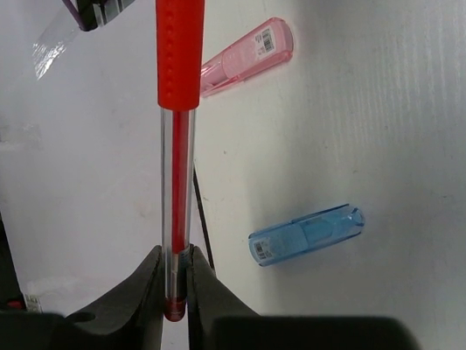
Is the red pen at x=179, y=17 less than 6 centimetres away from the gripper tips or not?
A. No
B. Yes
A. No
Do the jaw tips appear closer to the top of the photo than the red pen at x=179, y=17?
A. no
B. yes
A. no
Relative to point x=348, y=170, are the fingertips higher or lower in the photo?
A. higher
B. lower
B. lower
